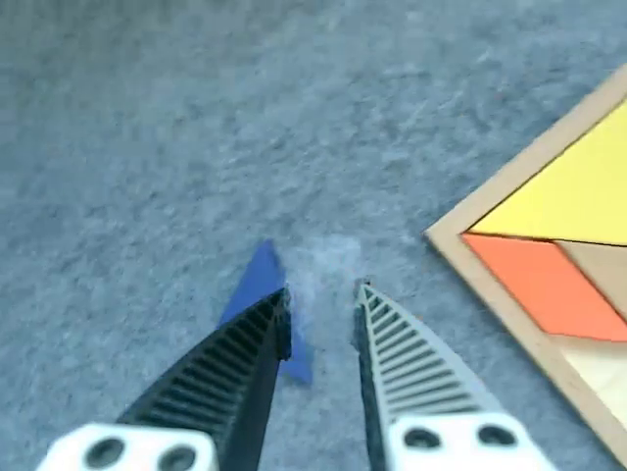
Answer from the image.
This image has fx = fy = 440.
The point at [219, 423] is 110 mm above the table.
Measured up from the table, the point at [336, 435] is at 0 mm.
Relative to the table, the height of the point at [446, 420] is 110 mm.
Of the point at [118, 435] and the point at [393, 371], the point at [393, 371] is lower.
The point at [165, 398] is 108 mm above the table.
